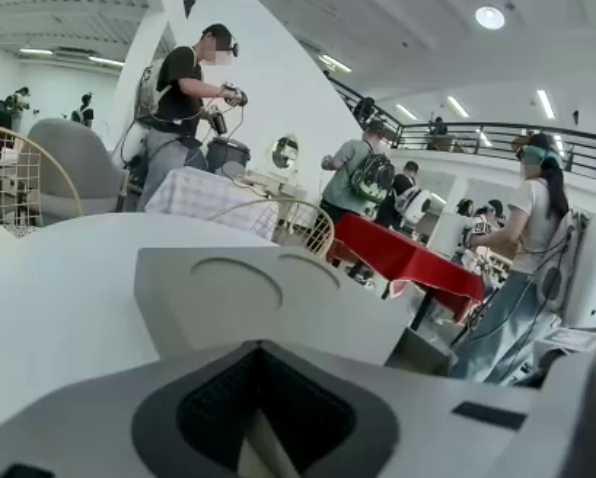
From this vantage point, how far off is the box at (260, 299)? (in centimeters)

16.9 centimeters

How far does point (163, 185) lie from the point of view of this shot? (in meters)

0.960 meters

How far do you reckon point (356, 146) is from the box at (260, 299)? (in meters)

2.132 meters

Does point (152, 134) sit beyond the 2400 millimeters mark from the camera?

no

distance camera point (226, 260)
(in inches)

8.0 inches

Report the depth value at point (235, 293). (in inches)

6.3 inches

